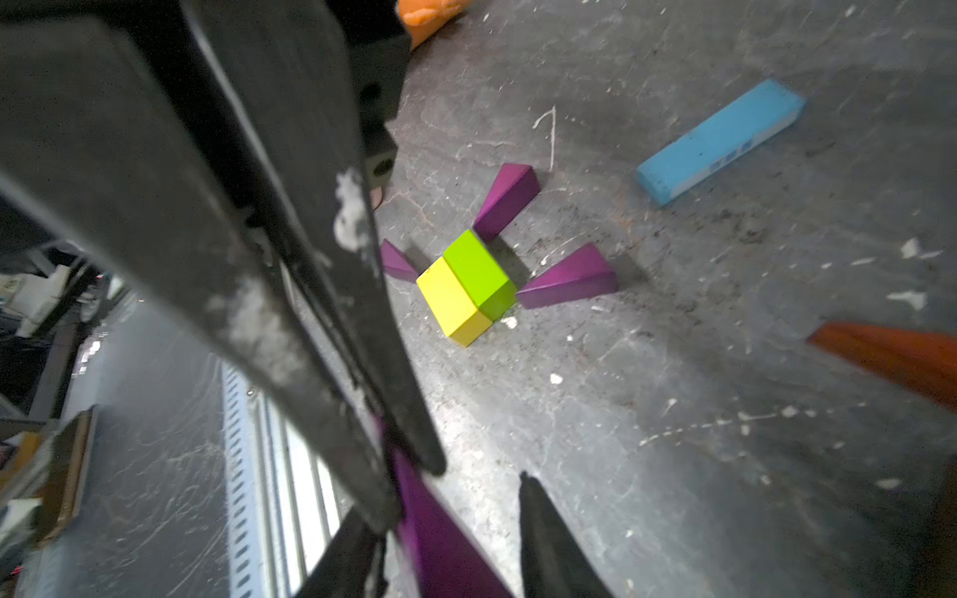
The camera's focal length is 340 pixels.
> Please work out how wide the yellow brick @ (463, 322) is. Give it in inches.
1.1
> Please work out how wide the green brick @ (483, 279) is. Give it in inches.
1.2
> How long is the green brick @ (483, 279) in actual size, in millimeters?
66
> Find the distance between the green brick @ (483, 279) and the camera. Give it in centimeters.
24.3
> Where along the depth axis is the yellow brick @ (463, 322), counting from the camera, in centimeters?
23.9
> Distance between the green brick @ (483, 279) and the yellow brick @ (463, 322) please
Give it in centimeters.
3.3
